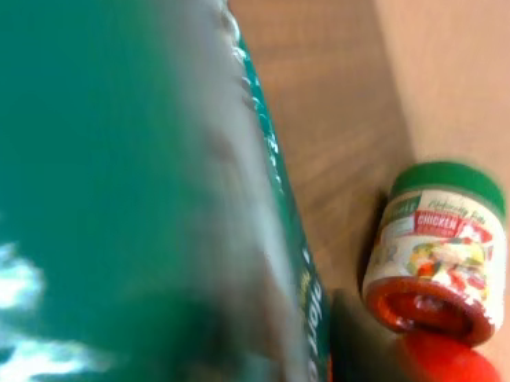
Q: how far from the jar are the gripper tips right now
(in meters)
A: 0.142 metres
